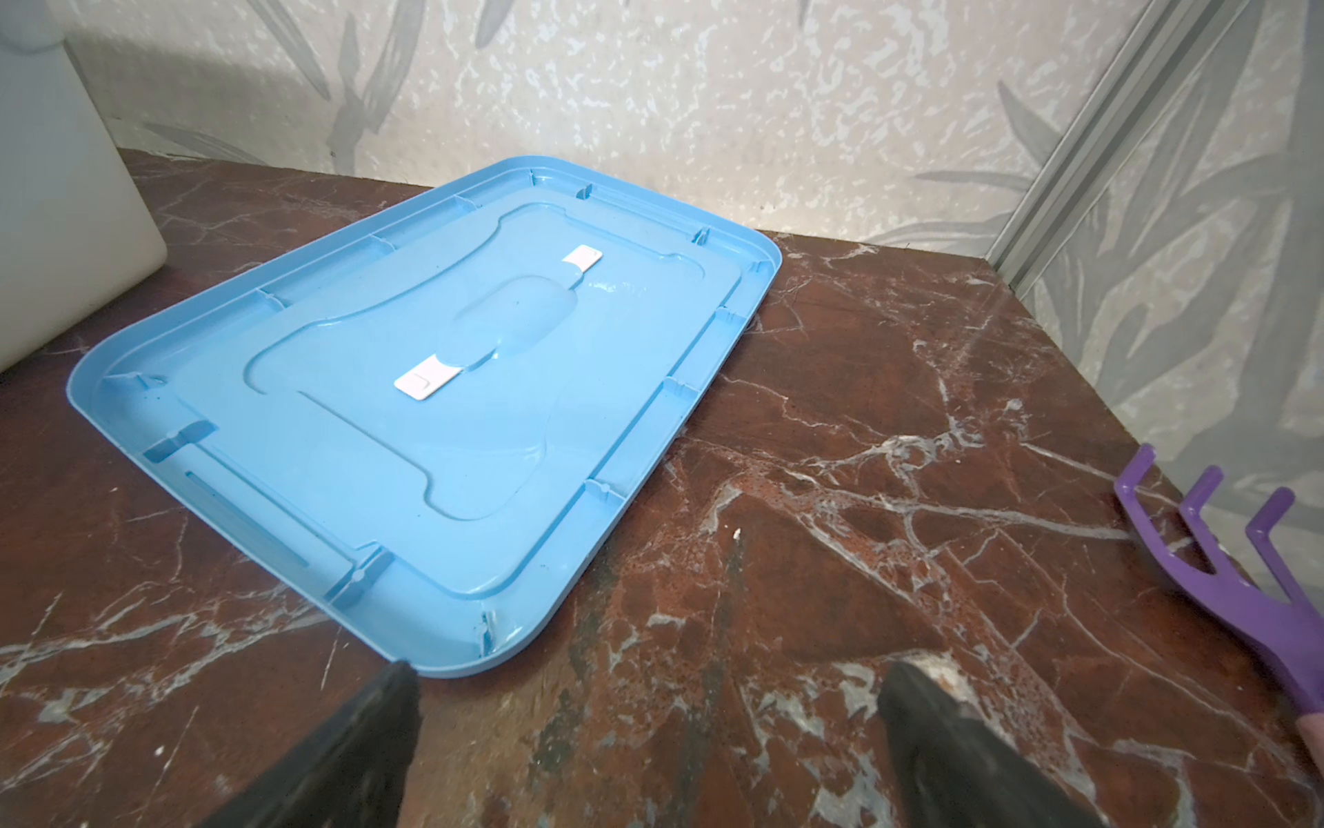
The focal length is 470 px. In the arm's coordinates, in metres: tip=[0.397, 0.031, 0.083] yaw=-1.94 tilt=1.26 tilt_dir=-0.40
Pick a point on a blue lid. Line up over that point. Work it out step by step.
Blue lid: at (429, 401)
Where the gripper would land: (617, 768)
Gap right in the image ≈ -0.096 m
Gap up in the image ≈ 0.137 m
Image right, in the arm's axes = (cos(yaw), sin(yaw)) = (cos(-1.94), sin(-1.94)) = (-0.361, -0.933)
Image up, in the arm's axes = (-sin(yaw), cos(yaw)) = (0.933, -0.361)
Move = gap right · image right + gap up · image up = -0.096 · (-0.361, -0.933) + 0.137 · (0.933, -0.361) = (0.162, 0.040) m
New position = tip + move = (0.397, 0.031) + (0.162, 0.040) = (0.559, 0.071) m
Length of the move = √(0.162² + 0.040²) = 0.167 m
Lined up already (within 0.02 m)? 0.167 ≥ 0.02, so no
